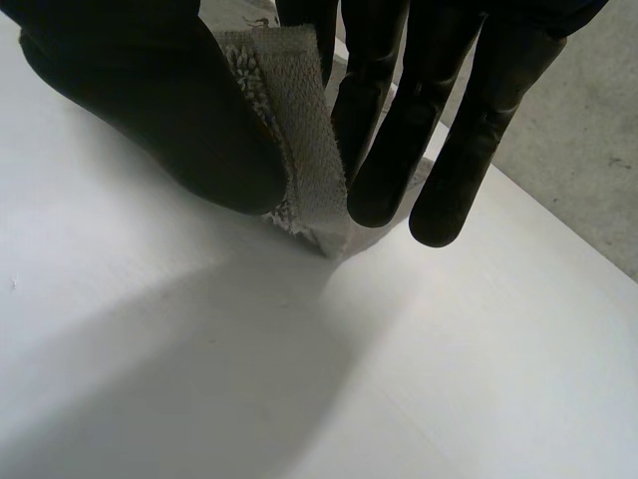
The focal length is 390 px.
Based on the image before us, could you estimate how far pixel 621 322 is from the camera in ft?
1.412

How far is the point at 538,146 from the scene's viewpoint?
1.949ft

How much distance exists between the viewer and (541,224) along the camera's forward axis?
536mm

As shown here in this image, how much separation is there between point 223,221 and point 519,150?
21.86 inches

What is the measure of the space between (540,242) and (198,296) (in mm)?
445

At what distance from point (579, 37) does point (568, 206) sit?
23.6 cm

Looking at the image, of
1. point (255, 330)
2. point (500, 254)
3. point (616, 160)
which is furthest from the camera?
point (616, 160)

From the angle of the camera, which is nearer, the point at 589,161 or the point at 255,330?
the point at 255,330

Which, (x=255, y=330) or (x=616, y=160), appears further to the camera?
(x=616, y=160)

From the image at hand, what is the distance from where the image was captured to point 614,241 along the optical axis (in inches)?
22.63

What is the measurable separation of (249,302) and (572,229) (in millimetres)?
591

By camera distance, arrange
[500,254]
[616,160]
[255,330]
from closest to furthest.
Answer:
[255,330] < [500,254] < [616,160]

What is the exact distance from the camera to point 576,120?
559 mm

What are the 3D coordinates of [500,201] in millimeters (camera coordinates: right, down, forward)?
(243, -46, 513)

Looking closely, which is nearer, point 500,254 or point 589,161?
point 500,254

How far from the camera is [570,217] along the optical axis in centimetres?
59.7

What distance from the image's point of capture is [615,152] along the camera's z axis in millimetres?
545

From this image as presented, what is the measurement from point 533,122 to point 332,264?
1.674 ft

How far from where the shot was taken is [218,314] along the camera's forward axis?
17.9cm

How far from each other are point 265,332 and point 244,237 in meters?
0.055

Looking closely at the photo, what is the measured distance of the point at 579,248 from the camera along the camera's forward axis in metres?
0.542

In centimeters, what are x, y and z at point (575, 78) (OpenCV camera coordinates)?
(36.5, -22.2, 54.6)

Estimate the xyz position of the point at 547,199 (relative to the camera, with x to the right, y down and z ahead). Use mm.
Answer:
(362, -58, 607)
